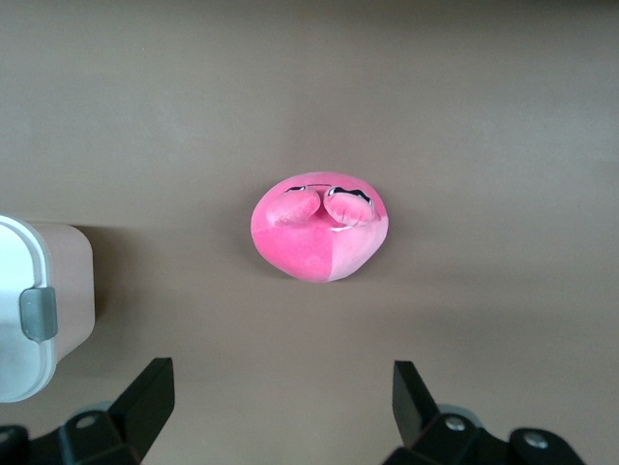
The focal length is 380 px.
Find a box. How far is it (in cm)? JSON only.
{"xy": [39, 310], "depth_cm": 44.7}
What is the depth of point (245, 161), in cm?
56.9
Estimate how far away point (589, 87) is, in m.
0.543
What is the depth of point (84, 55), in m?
0.553
